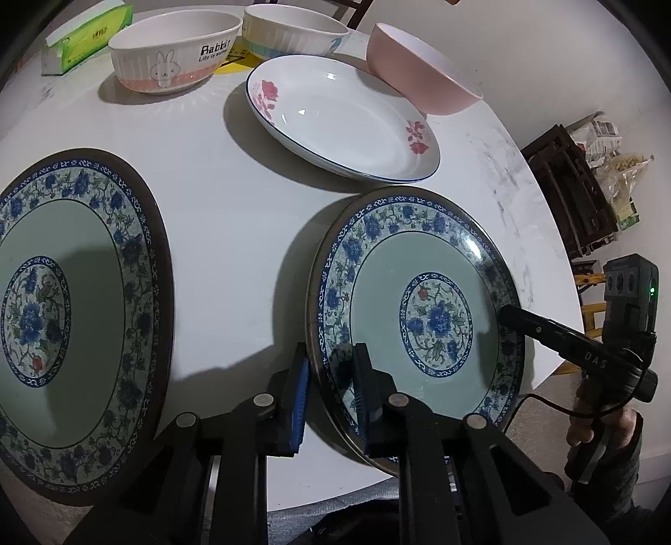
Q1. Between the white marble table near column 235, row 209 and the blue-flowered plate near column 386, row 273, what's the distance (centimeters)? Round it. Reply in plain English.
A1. The vector from the white marble table near column 235, row 209 to the blue-flowered plate near column 386, row 273 has a length of 10 centimetres.

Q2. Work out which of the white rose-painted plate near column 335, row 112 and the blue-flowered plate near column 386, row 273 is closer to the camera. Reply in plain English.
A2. Out of the white rose-painted plate near column 335, row 112 and the blue-flowered plate near column 386, row 273, closest to the camera is the blue-flowered plate.

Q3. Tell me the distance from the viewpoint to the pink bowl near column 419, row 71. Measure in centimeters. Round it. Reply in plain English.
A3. The range from the camera to the pink bowl near column 419, row 71 is 17 centimetres.

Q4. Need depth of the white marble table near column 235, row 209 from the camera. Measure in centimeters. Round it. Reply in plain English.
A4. The depth of the white marble table near column 235, row 209 is 14 centimetres.

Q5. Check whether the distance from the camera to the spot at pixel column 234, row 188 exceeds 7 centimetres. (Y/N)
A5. Y

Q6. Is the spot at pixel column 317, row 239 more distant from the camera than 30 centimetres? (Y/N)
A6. N

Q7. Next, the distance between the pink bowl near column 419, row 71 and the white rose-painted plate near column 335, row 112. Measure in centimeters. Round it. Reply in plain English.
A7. The straight-line distance between the pink bowl near column 419, row 71 and the white rose-painted plate near column 335, row 112 is 9 centimetres.

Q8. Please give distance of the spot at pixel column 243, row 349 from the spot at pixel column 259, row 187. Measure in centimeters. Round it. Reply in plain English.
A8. As the crow flies, the spot at pixel column 243, row 349 to the spot at pixel column 259, row 187 is 10 centimetres.

